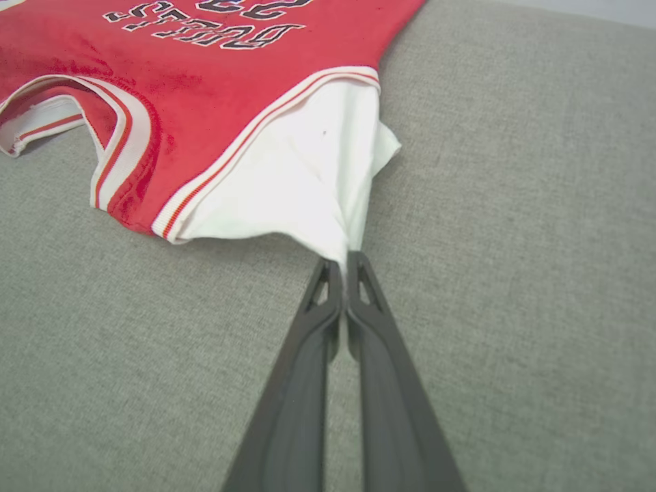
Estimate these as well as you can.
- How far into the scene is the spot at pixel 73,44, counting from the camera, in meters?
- about 0.236 m
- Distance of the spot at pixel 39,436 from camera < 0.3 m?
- yes
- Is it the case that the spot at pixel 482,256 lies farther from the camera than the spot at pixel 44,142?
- no
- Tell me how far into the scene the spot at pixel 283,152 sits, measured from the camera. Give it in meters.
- about 0.165 m
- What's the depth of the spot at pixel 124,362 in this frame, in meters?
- about 0.164 m
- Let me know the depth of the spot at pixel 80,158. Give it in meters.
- about 0.226 m
